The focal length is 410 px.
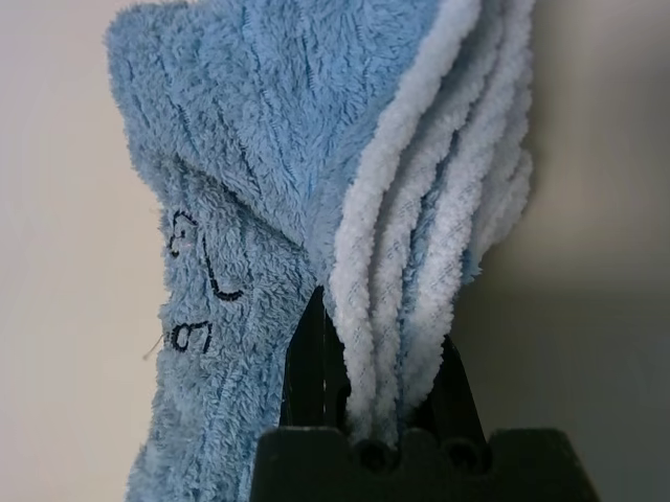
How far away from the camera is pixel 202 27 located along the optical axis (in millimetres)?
127

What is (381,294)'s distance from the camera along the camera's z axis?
0.080 metres

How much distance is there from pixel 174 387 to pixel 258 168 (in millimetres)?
73

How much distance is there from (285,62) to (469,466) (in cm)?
10.7

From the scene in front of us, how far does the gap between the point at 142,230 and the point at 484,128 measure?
0.420ft

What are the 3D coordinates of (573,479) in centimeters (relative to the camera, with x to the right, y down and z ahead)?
(3.4, 3.2, 5.7)

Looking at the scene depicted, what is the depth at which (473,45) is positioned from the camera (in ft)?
0.268

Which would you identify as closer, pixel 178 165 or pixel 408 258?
pixel 408 258

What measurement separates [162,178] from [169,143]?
11 millimetres

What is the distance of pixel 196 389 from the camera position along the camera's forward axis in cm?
12.6

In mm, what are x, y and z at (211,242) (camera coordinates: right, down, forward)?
(-37, -3, 130)

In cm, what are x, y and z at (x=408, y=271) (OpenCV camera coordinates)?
(1.6, 0.4, 8.2)

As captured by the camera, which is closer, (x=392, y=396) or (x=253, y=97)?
(x=392, y=396)

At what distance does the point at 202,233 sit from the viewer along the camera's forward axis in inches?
5.18

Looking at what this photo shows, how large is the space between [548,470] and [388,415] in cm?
2.9

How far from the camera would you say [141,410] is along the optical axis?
155 mm

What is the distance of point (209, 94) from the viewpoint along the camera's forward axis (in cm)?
12.6

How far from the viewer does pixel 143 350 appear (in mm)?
155

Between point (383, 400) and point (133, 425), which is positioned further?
point (133, 425)

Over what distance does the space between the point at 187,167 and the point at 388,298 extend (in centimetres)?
8.7

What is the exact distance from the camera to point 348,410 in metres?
0.079
